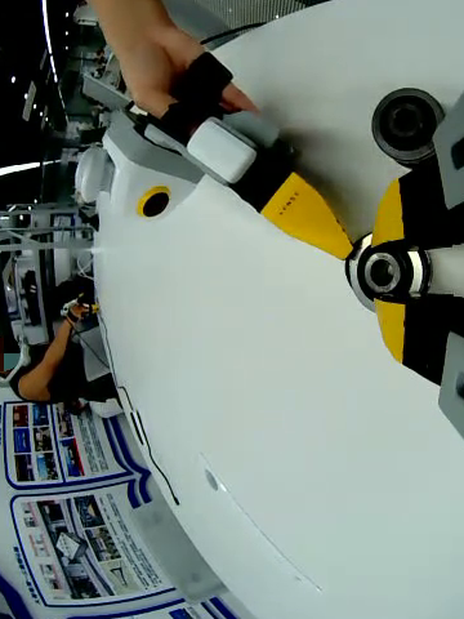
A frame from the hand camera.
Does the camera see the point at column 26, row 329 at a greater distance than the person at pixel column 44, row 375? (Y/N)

Y

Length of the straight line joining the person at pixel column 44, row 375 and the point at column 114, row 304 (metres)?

0.75 m

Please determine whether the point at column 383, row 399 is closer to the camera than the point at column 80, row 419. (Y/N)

Y

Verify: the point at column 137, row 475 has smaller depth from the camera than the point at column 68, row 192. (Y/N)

Y

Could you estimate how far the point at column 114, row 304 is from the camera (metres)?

0.90 m

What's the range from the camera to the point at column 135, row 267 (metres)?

0.56 m

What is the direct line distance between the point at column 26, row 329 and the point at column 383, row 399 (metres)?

2.90 m

